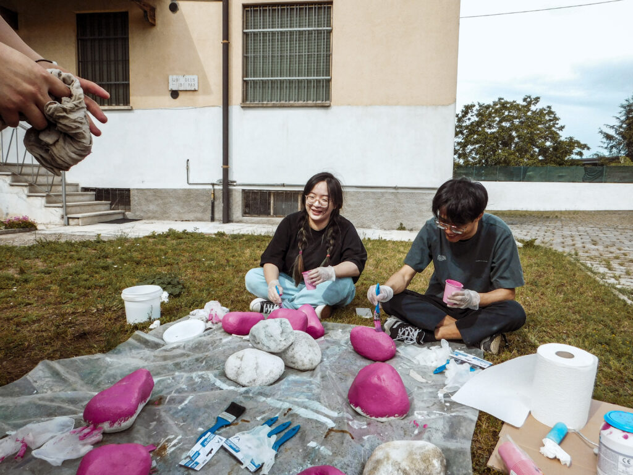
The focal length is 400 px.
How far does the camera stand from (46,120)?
1.46 m

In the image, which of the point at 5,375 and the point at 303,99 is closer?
the point at 5,375

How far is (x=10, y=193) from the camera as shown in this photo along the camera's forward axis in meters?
7.72

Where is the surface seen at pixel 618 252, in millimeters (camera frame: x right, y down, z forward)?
(4999, 240, 6676)

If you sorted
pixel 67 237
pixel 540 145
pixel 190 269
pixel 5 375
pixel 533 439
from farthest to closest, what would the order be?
pixel 540 145 → pixel 67 237 → pixel 190 269 → pixel 5 375 → pixel 533 439

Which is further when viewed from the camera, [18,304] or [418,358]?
[18,304]

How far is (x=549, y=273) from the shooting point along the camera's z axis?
4906 millimetres

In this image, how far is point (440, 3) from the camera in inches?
278

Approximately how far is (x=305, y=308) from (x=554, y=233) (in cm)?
826

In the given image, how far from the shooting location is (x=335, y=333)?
9.38ft

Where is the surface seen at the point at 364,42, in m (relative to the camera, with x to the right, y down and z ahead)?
(0.88, -3.58, 7.40)

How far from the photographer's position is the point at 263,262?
3346 mm

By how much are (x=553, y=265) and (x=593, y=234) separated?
477cm

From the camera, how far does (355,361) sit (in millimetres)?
2443

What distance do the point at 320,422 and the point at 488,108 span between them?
98.7ft

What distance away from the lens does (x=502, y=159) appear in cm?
2620

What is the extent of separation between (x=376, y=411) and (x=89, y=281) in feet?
11.3

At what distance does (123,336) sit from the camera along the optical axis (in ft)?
9.45

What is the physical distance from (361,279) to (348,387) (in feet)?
7.77

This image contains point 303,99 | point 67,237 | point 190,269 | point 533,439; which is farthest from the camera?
point 303,99

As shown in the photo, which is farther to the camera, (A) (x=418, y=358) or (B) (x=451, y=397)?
(A) (x=418, y=358)

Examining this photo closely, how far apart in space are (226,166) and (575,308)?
637 cm

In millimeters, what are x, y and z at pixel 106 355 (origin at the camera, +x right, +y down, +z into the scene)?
(-1273, 718, 2447)
